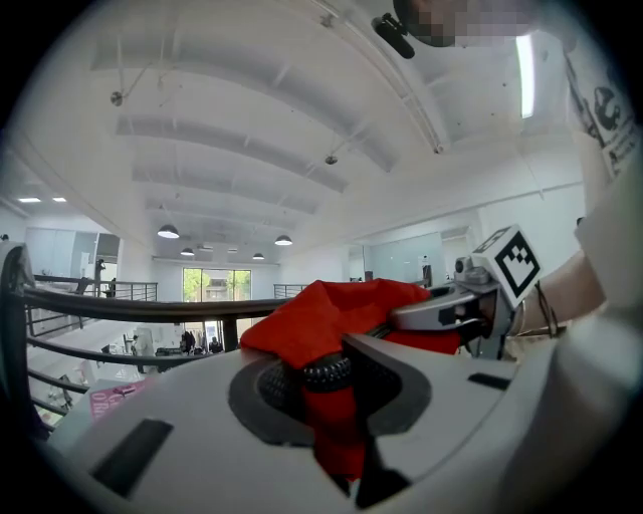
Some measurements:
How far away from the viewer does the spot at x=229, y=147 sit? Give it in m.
approx. 2.35 m

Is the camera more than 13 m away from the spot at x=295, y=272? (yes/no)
no

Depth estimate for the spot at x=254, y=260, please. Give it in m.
approx. 6.81 m

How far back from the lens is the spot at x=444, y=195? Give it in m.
approx. 2.30 m

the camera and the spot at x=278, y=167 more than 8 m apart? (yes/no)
no

